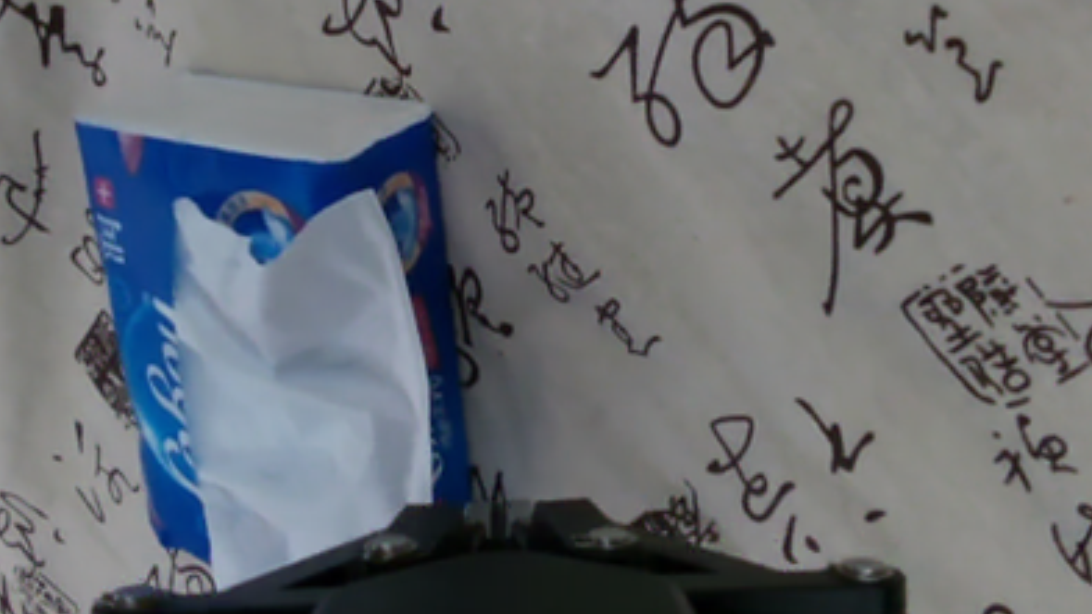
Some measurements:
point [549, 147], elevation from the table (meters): 0.00
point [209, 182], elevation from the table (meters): 0.05
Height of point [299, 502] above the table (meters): 0.05
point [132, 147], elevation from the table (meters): 0.04
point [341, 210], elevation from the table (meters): 0.05
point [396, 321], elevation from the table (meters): 0.04
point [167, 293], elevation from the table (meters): 0.05
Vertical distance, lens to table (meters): 0.25
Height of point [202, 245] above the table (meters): 0.05
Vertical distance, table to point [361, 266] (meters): 0.05
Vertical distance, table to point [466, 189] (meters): 0.00
